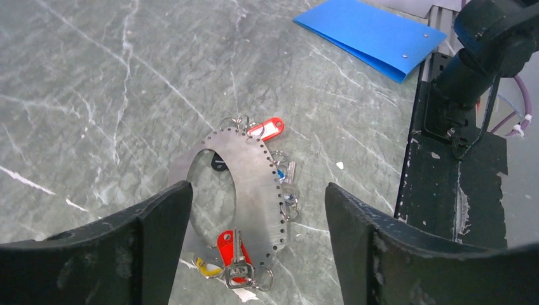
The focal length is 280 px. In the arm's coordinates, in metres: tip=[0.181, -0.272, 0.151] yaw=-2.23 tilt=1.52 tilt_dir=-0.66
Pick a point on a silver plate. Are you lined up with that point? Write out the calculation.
Silver plate: at (244, 152)
Going straight down, the gripper lands at: (250, 256)
Offset right in the picture ~ -0.012 m
Offset up in the picture ~ 0.116 m
Picture right, in the arm's axes = (cos(yaw), sin(yaw)) = (cos(-2.23), sin(-2.23)) = (-0.612, -0.790)
Picture up, in the arm's axes = (-sin(yaw), cos(yaw)) = (0.790, -0.612)
Move = offset right * picture right + offset up * picture up = -0.012 * (-0.612, -0.790) + 0.116 * (0.790, -0.612) = (0.099, -0.062) m
New position = tip + move = (0.181, -0.272) + (0.099, -0.062) = (0.280, -0.334) m
Distance to move = sqrt(0.099**2 + (-0.062)**2) = 0.117 m
Lined up (within 0.02 m)? 0.117 >= 0.02, so no
